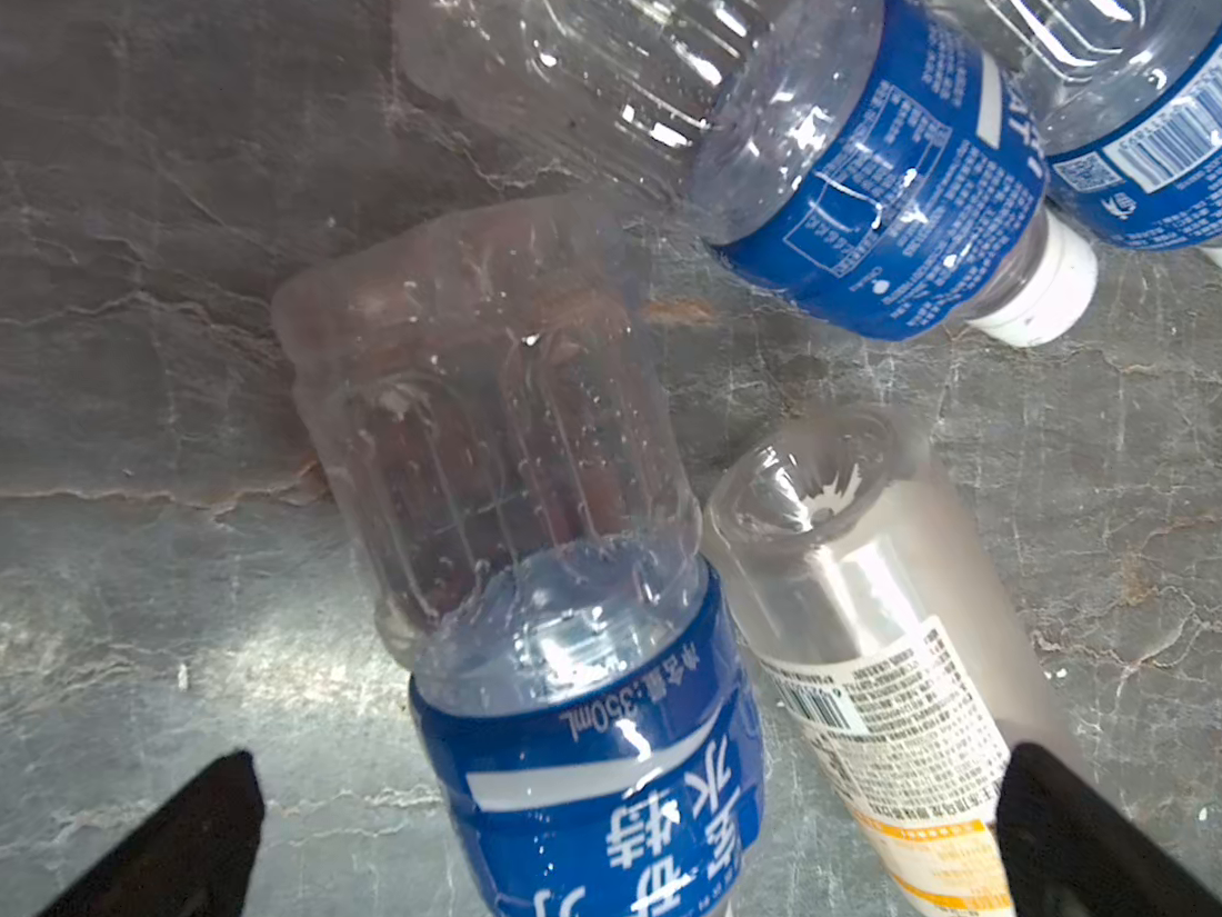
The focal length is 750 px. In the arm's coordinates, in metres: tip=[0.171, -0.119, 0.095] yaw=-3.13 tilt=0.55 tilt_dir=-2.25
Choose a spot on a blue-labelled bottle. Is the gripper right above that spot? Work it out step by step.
Blue-labelled bottle: at (477, 385)
Going straight down, the gripper lands at: (558, 695)
Offset right in the picture: about -0.012 m
Offset up in the picture: about 0.047 m
Picture right, in the arm's axes = (cos(yaw), sin(yaw)) = (cos(-3.13), sin(-3.13)) = (-1.000, -0.012)
Picture up, in the arm's axes = (-sin(yaw), cos(yaw)) = (0.012, -1.000)
Move = offset right * picture right + offset up * picture up = -0.012 * (-1.000, -0.012) + 0.047 * (0.012, -1.000) = (0.013, -0.047) m
New position = tip + move = (0.171, -0.119) + (0.013, -0.047) = (0.184, -0.166) m
Length of the move = sqrt(0.013^2 + (-0.047)^2) = 0.049 m
Lined up (within 0.02 m)? 0.049 >= 0.02, so no
